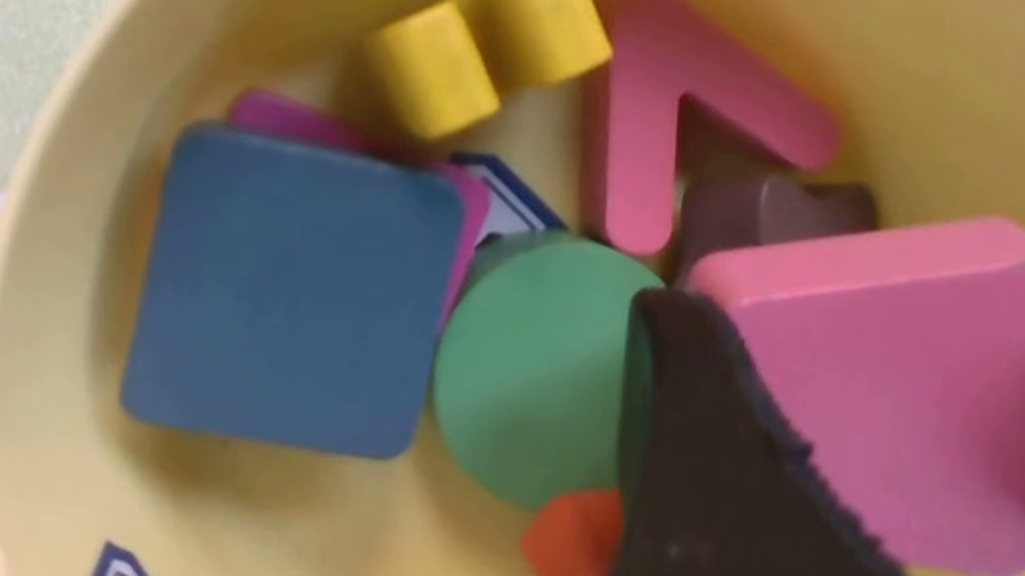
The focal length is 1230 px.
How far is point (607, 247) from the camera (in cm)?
14.6
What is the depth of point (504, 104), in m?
0.156
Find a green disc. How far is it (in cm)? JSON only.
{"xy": [530, 368], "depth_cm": 14.5}
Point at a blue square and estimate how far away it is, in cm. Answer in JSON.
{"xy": [290, 283], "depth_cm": 12.9}
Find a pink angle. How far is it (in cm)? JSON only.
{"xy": [672, 102], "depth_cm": 15.0}
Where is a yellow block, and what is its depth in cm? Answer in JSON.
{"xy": [492, 43], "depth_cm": 12.9}
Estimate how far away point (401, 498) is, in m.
0.156
